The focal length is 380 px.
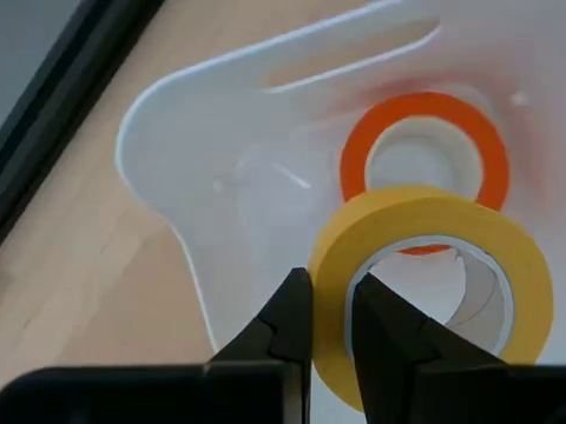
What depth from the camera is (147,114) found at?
11.1 cm

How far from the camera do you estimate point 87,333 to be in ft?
0.68

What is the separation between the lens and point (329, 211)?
0.578 feet

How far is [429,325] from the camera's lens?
7.0 cm

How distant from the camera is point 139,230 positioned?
198 millimetres

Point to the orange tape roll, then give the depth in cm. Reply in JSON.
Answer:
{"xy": [423, 159], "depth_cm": 15.4}

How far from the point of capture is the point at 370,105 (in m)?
0.16

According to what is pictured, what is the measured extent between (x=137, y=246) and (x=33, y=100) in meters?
0.09

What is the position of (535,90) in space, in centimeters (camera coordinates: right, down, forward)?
(10.6, -5.1, 15.7)

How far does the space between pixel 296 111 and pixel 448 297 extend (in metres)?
0.10

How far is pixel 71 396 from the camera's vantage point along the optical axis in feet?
0.12

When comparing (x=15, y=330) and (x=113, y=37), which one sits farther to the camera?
(x=15, y=330)

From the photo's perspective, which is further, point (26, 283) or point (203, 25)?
point (26, 283)

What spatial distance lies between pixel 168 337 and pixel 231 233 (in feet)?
0.22

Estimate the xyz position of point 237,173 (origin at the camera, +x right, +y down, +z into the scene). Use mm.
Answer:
(-21, -18, 180)

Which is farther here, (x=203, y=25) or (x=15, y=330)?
(x=15, y=330)

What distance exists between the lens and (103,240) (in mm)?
203

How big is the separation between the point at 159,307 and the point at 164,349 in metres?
0.02

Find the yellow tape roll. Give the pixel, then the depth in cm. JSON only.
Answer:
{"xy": [429, 289], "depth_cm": 16.8}
